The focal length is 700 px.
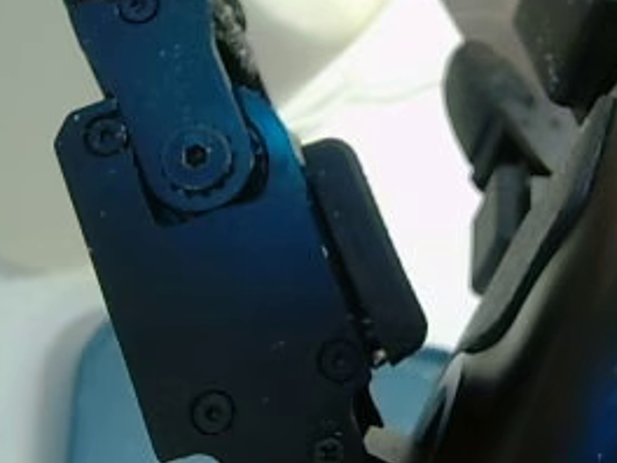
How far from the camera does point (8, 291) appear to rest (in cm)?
27.8

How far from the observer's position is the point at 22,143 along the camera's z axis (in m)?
0.229

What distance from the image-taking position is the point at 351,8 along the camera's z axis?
0.187 metres

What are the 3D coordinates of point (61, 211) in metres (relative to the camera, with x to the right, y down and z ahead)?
(-0.078, -0.007, 0.243)

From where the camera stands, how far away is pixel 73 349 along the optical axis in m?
0.282

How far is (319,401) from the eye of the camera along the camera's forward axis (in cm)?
7.0

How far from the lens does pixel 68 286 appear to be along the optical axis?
292mm

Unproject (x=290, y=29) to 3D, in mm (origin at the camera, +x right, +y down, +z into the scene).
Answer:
(-4, -50, 174)

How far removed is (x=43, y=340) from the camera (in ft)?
0.913

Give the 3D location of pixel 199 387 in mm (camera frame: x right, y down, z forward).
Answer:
(-10, 15, 73)

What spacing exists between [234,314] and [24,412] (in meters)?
0.218

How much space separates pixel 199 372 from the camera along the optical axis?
7.3 centimetres

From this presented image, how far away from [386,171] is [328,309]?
0.380m

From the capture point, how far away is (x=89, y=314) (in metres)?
0.291

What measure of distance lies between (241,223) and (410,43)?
48.2 centimetres
